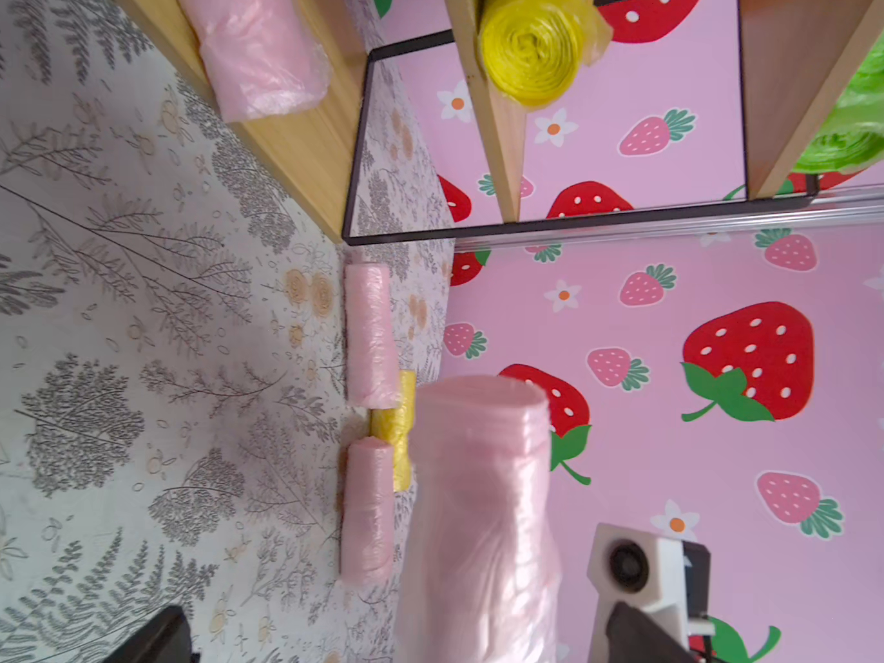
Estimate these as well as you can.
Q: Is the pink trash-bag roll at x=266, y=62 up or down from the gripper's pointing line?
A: up
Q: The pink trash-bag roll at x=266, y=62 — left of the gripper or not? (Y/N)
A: Y
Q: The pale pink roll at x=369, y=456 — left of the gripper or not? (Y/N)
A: Y
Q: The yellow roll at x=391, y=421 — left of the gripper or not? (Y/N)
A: Y
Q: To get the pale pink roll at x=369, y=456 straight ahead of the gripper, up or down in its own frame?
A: down
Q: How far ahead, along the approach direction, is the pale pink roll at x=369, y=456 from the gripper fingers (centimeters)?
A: 29.7
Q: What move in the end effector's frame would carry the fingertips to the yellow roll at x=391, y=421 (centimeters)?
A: left: 1.9, down: 17.4, forward: 34.9
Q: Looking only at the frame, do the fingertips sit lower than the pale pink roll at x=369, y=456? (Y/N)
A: Y
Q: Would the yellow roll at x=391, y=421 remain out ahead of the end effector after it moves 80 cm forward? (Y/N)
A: N
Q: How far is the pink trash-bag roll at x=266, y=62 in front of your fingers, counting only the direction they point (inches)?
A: 9.1
